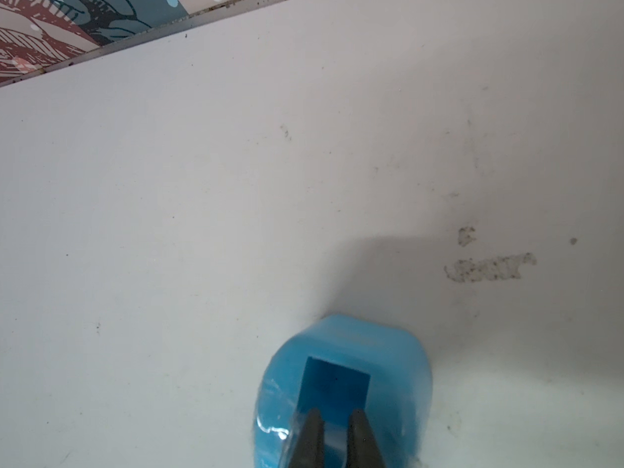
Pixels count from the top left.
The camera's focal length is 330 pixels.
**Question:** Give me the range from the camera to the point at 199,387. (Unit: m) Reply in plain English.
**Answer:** Judging by eye, the point at 199,387 is 0.171 m from the camera.

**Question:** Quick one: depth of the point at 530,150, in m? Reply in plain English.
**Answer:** The depth of the point at 530,150 is 0.130 m.

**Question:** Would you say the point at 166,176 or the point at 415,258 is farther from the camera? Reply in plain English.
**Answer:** For the point at 166,176 versus the point at 415,258, the deeper object is the point at 166,176.

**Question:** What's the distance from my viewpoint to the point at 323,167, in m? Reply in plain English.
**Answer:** In camera coordinates, the point at 323,167 has a depth of 0.164 m.

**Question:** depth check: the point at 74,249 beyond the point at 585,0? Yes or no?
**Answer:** Yes.

